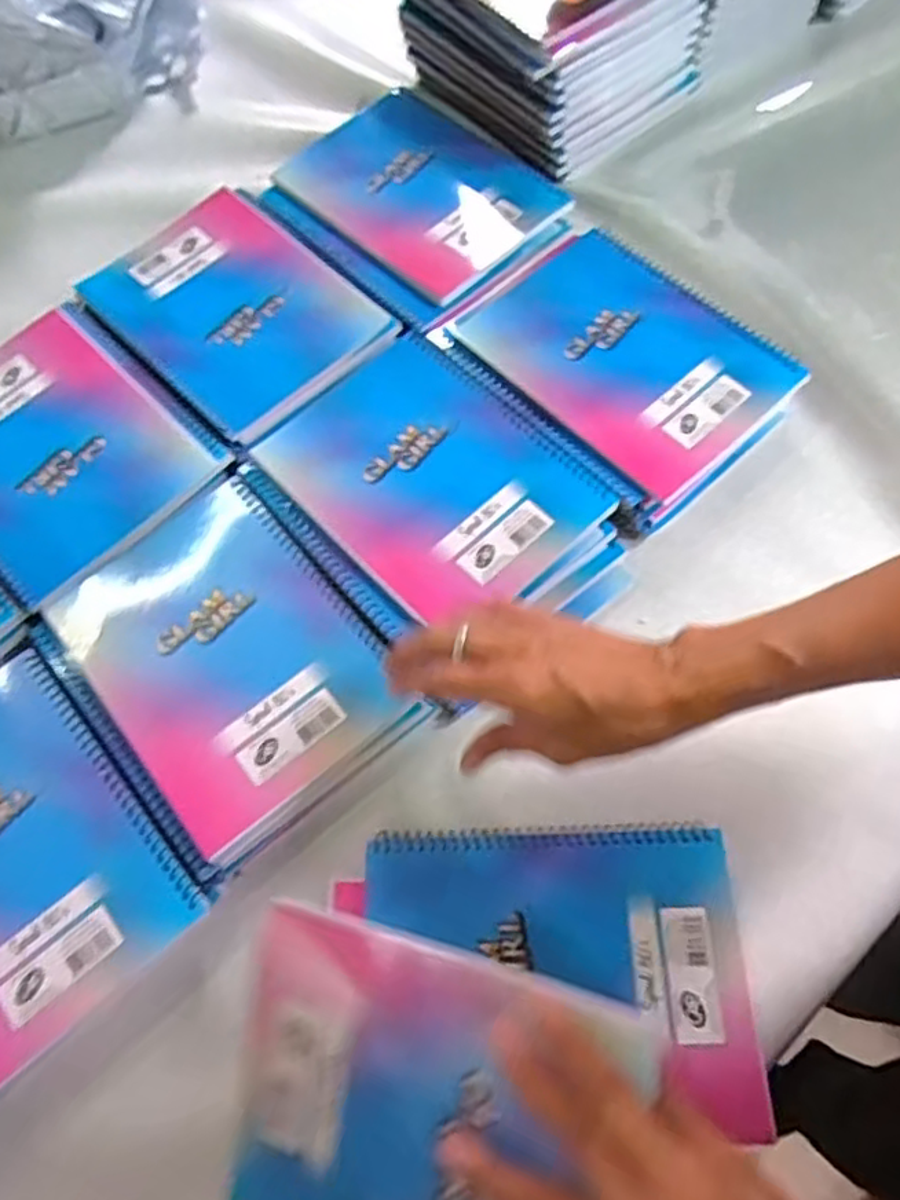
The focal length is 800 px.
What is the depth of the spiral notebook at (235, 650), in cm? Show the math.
Edge pixels: (131, 546), (317, 784)
Physical size ≈ 18.1 cm
Size in pixels = √((317 − 131)² + (784 − 546)²) = 302 px
Depth = focal length × physical size / size in pixels = 800 × 18.1 / 302 = 47.9 cm
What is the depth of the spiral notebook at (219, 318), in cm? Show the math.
Edge pixels: (163, 229), (323, 390)
Physical size ≈ 16.6 cm
Size in pixels = √((323 − 163)² + (390 − 229)²) = 227 px
Depth = focal length × physical size / size in pixels = 800 × 16.6 / 227 = 58.5 cm
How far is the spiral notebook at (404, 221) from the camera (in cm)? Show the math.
Edge pixels: (350, 118), (499, 271)
Physical size ≈ 16.7 cm
Size in pixels = √((499 − 350)² + (271 − 118)²) = 214 px
Depth = focal length × physical size / size in pixels = 800 × 16.7 / 214 = 62.4 cm
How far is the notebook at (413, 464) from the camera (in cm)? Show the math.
Edge pixels: (336, 382), (534, 583)
Physical size ≈ 18.4 cm
Size in pixels = √((534 − 336)² + (583 − 382)²) = 282 px
Depth = focal length × physical size / size in pixels = 800 × 18.4 / 282 = 52.2 cm
